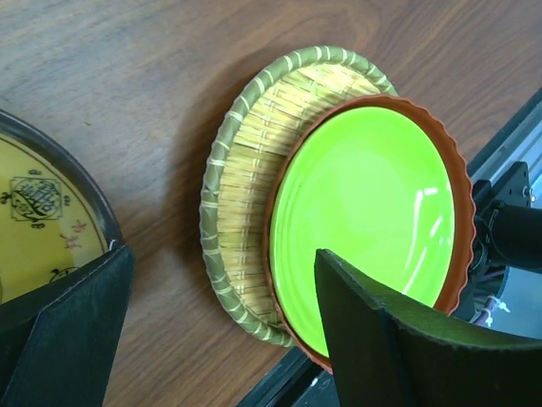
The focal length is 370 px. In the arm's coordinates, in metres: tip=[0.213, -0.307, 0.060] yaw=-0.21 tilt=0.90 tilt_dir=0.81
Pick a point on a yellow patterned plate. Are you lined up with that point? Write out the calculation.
Yellow patterned plate: pixel (16, 225)
Where the gripper would land if lowered vertically: (173, 234)
Offset right in the image ≈ -0.068 m
Offset up in the image ≈ 0.012 m
Image right, in the arm's axes = (cos(yaw), sin(yaw)) = (cos(-0.21), sin(-0.21)) = (0.978, -0.208)
Image up, in the arm's axes = (-sin(yaw), cos(yaw)) = (0.208, 0.978)
Move = offset right × image right + offset up × image up = -0.068 × (0.978, -0.208) + 0.012 × (0.208, 0.978) = (-0.064, 0.026) m
Goal = tip + move = (0.213, -0.307) + (-0.064, 0.026) = (0.149, -0.281) m
Length of the move = √((-0.064)² + 0.026²) = 0.069 m
Lined up (within 0.02 m)? 0.069 ≥ 0.02, so no
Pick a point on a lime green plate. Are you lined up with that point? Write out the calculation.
Lime green plate: pixel (365, 189)
Where the gripper would land if lowered vertically: (173, 234)
Offset right in the image ≈ 0.120 m
Offset up in the image ≈ 0.018 m
Image right, in the arm's axes = (cos(yaw), sin(yaw)) = (cos(-0.21), sin(-0.21)) = (0.978, -0.208)
Image up, in the arm's axes = (-sin(yaw), cos(yaw)) = (0.208, 0.978)
Move = offset right × image right + offset up × image up = 0.120 × (0.978, -0.208) + 0.018 × (0.208, 0.978) = (0.121, -0.007) m
Goal = tip + move = (0.213, -0.307) + (0.121, -0.007) = (0.334, -0.314) m
Length of the move = √(0.121² + (-0.007)²) = 0.121 m
Lined up (within 0.02 m)? 0.121 ≥ 0.02, so no
